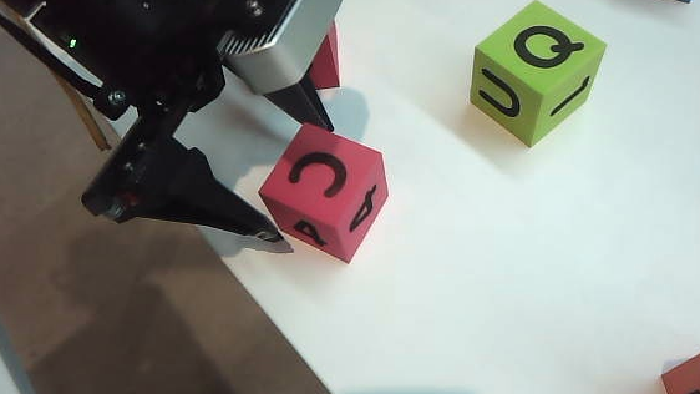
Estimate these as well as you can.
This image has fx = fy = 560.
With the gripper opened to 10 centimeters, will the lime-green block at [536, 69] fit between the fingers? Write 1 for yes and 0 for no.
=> 1
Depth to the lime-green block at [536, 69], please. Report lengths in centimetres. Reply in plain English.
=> The scene depth at the lime-green block at [536, 69] is 31.4 centimeters.
